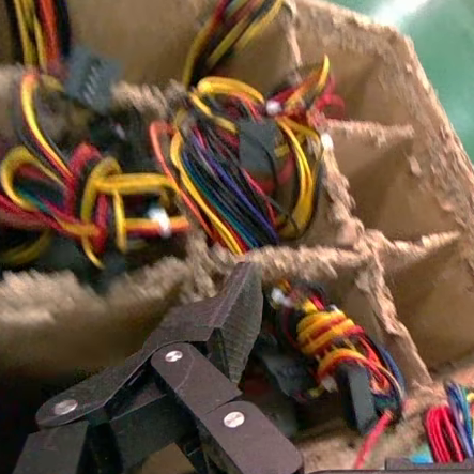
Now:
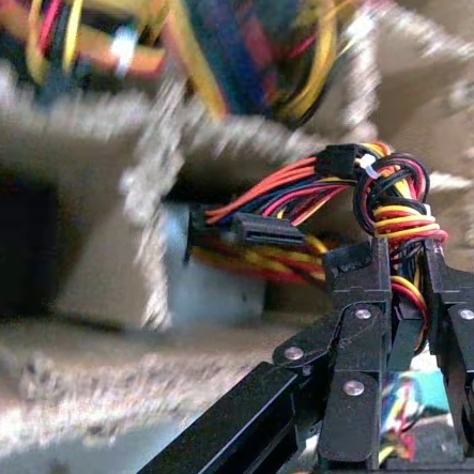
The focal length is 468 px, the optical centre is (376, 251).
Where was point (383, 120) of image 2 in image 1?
[361, 211]
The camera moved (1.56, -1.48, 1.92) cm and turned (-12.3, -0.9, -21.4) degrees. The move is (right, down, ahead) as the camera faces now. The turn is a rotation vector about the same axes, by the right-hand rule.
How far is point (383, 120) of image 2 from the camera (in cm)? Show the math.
In image 1: (361, 211)
Lens distortion: small
With the camera's turn undone = (361, 211) rotated by (12.3, 0.9, 21.4) degrees = (403, 107)
Parallax in x = 403 − 383 = 20 px
Pixels from centre = 403 − 376 = 27 px
Depth = (focal length × move right − pixels from centre × move ahead) ÷ parallax = (468 × 1.56 − 27 × 1.92) ÷ 20 = (730.08 − 51.84) ÷ 20 = 678.24 ÷ 20 = 33.9 cm
